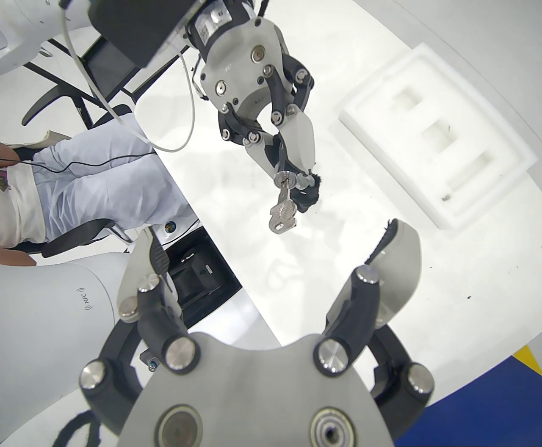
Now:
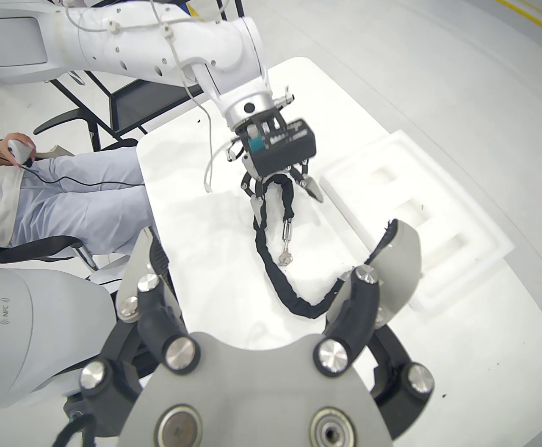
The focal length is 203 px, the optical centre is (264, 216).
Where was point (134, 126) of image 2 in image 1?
[117, 90]
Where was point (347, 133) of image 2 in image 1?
[361, 54]
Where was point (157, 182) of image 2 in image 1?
[168, 148]
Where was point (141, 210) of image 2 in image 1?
[159, 178]
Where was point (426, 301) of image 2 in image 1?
[453, 220]
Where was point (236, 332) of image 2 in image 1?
[281, 272]
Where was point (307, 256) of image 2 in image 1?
[335, 196]
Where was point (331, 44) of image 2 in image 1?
out of view
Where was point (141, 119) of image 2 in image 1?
[122, 80]
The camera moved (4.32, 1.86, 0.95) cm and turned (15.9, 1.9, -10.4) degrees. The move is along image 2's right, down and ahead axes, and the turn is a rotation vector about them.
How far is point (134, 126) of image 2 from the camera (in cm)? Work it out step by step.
Match in image 1: (117, 90)
Lens distortion: too large to triangulate
Depth by eye ~ 95.8 cm
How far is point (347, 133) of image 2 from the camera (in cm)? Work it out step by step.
Match in image 1: (361, 54)
Lens distortion: too large to triangulate
Depth by eye ~ 49.3 cm
